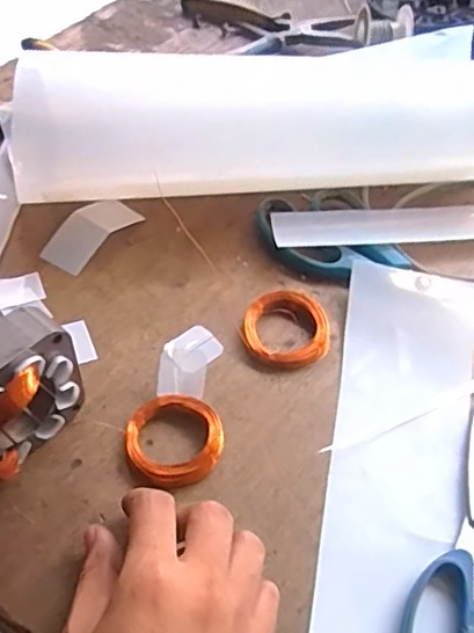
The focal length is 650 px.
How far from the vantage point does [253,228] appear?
494 mm

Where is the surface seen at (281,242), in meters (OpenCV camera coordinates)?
(0.030, -0.048, 0.457)

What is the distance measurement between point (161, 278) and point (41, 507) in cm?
18.1

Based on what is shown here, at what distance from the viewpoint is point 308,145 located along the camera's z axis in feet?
1.550

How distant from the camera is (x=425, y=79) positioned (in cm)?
49.0

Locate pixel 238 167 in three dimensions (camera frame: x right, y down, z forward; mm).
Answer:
(1, -100, 470)

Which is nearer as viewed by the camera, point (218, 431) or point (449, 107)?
point (218, 431)

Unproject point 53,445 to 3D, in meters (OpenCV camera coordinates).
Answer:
(-0.106, 0.076, 0.369)

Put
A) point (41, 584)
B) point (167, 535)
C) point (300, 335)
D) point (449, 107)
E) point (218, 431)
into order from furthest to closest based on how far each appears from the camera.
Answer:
point (449, 107) > point (300, 335) > point (218, 431) > point (41, 584) > point (167, 535)

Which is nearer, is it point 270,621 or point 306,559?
point 270,621

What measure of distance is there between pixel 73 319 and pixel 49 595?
18.2 centimetres

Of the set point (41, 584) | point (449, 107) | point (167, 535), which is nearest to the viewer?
point (167, 535)

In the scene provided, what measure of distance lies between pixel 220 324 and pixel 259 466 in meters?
0.108

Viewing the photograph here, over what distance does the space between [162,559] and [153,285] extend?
0.757 feet

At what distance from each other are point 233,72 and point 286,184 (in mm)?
84

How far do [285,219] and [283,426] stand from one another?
15.9 centimetres

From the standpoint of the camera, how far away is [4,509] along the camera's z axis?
1.122ft

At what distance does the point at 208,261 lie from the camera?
47.0cm

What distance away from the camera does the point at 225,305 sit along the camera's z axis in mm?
447

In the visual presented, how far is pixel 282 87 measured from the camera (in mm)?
475

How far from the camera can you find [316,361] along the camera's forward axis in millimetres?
417

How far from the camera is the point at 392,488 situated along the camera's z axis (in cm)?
36.2

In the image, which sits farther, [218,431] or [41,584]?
[218,431]
